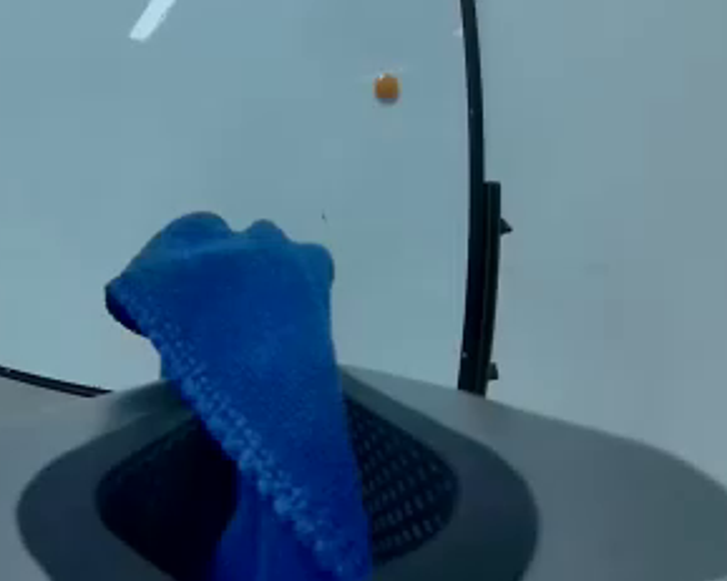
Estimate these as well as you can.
The distance of the whiteboard at (154, 89) from the point at (602, 386) is about 78cm.
The estimated depth of the whiteboard at (154, 89) from the camera is 38cm.
The offset in depth of the point at (602, 386) relative to the point at (524, 79) is 14cm.
Relative to the camera, the point at (335, 154) sits at a depth of 44cm.
